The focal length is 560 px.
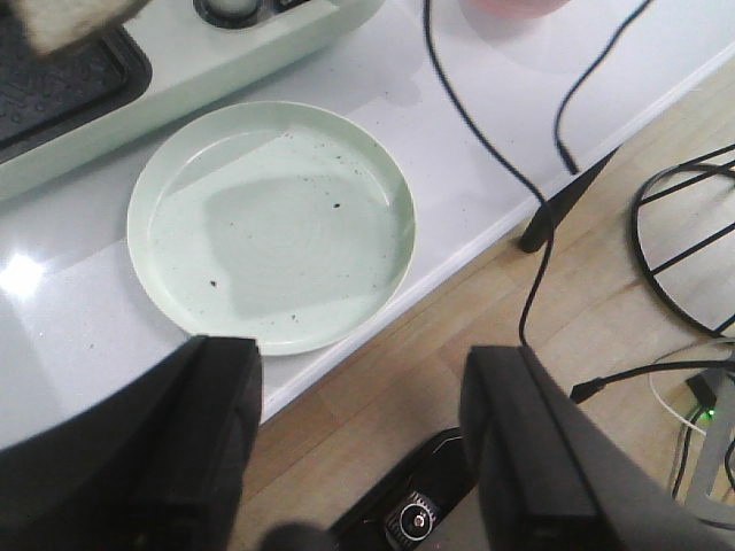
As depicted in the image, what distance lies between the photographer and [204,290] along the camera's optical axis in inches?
13.95

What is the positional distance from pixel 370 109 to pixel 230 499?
38.2 centimetres

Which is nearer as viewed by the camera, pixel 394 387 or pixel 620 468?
pixel 620 468

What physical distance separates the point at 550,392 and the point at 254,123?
35.0 centimetres

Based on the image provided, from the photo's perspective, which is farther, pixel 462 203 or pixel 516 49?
pixel 516 49

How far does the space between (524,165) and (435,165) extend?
70mm

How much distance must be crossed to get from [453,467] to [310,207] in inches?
29.12

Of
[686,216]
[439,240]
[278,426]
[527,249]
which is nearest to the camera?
[439,240]

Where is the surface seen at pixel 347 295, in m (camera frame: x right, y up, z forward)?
(-0.014, -0.030, 0.365)

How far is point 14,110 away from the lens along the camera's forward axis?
33.4cm

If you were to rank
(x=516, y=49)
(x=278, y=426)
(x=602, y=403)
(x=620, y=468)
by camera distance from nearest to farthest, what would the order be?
(x=620, y=468) → (x=516, y=49) → (x=278, y=426) → (x=602, y=403)

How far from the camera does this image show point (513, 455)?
0.270ft

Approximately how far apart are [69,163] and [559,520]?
35.5cm

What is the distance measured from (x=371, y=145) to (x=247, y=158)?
0.089m

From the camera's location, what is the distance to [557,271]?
50.99 inches

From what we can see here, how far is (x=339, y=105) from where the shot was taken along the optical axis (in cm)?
43.8

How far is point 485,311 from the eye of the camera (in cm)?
122.8

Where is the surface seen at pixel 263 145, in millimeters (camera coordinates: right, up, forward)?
(-76, 75, 406)

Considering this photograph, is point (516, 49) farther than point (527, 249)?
No

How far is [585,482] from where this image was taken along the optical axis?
0.077 m

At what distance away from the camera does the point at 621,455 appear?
8.1 cm

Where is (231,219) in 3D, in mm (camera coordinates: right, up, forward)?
(-92, 20, 378)

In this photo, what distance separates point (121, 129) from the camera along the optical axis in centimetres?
35.0
